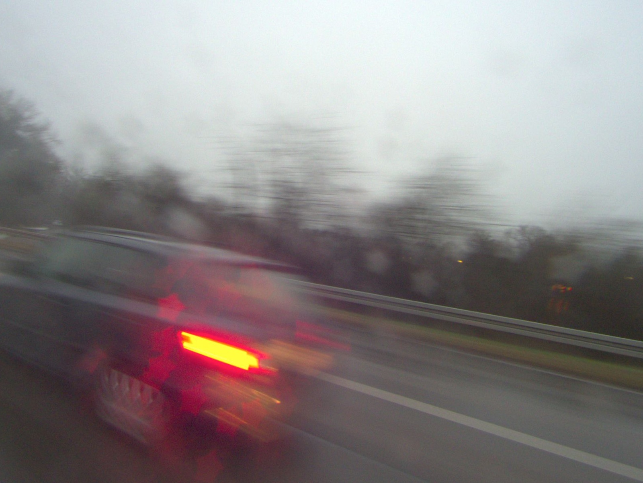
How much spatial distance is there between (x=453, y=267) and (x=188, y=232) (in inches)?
573

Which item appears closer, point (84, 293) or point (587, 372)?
point (84, 293)

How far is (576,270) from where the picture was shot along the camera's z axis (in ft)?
56.5

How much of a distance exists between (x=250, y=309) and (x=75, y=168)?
117ft

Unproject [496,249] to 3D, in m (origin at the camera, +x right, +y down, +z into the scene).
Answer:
(7.25, 0.32, 16.93)

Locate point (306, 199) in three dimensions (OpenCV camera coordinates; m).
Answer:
(-0.89, -2.22, 21.94)

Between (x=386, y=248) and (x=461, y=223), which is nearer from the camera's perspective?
(x=386, y=248)

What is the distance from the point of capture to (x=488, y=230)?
1836cm

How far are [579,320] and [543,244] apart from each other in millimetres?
6289

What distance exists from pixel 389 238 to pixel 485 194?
19.2 feet

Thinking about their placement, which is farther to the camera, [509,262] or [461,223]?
[461,223]

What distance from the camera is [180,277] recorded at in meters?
3.07

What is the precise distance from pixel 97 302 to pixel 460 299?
54.8ft

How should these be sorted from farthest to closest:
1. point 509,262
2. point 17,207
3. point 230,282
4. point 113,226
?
point 17,207, point 113,226, point 509,262, point 230,282

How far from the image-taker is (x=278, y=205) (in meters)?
20.5

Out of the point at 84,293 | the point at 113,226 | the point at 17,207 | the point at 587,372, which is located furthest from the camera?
the point at 17,207

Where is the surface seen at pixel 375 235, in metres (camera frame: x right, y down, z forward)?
(2.60, -0.28, 19.66)

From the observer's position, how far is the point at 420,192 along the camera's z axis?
833 inches

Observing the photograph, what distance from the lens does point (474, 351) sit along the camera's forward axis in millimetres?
8291

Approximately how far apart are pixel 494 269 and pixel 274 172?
1004 centimetres

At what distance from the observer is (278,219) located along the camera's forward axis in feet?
69.9

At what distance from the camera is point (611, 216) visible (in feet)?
59.8

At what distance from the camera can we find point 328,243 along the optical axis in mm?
19735
